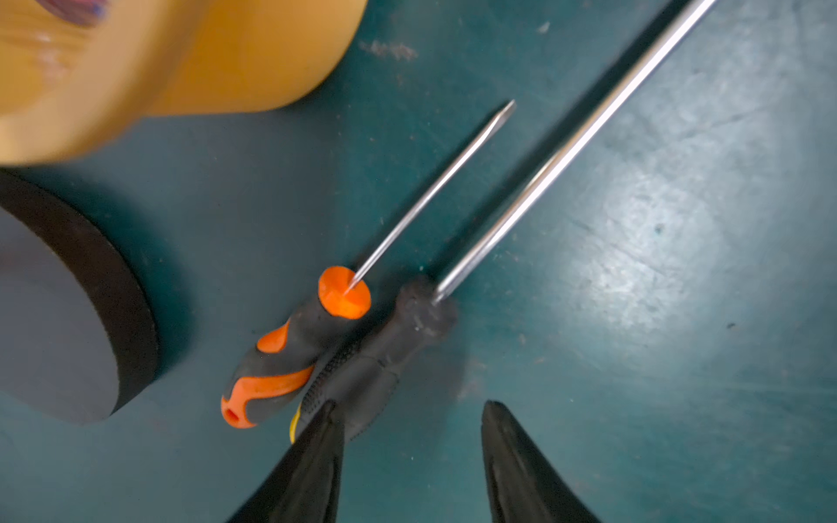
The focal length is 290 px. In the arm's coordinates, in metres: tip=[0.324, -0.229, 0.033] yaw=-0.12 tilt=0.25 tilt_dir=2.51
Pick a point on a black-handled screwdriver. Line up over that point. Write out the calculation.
Black-handled screwdriver: pixel (384, 353)
Spot straight below the gripper: (429, 368)
Error right in the picture ≈ -0.012 m
Error up in the picture ≈ 0.018 m
Picture right, in the arm's axes = (cos(yaw), sin(yaw)) = (cos(-0.12), sin(-0.12)) = (0.993, -0.120)
Picture up, in the arm's axes = (-sin(yaw), cos(yaw)) = (0.120, 0.993)
Move = error right × picture right + error up × picture up = -0.012 × (0.993, -0.120) + 0.018 × (0.120, 0.993) = (-0.010, 0.019) m
Goal = tip + move = (0.324, -0.229) + (-0.010, 0.019) = (0.314, -0.210) m
Length of the move = √((-0.010)² + 0.019²) = 0.021 m
Lined up before the move (within 0.02 m)? 0.021 ≥ 0.02, so no
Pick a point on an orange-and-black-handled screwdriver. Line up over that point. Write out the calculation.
Orange-and-black-handled screwdriver: pixel (290, 357)
Spot straight below the gripper: (429, 368)
Error right in the picture ≈ -0.048 m
Error up in the picture ≈ 0.011 m
Picture right, in the arm's axes = (cos(yaw), sin(yaw)) = (cos(-0.12), sin(-0.12)) = (0.993, -0.120)
Picture up, in the arm's axes = (-sin(yaw), cos(yaw)) = (0.120, 0.993)
Move = error right × picture right + error up × picture up = -0.048 × (0.993, -0.120) + 0.011 × (0.120, 0.993) = (-0.046, 0.017) m
Goal = tip + move = (0.324, -0.229) + (-0.046, 0.017) = (0.278, -0.212) m
Length of the move = √((-0.046)² + 0.017²) = 0.049 m
Lined up before the move (within 0.02 m)? 0.049 ≥ 0.02, so no
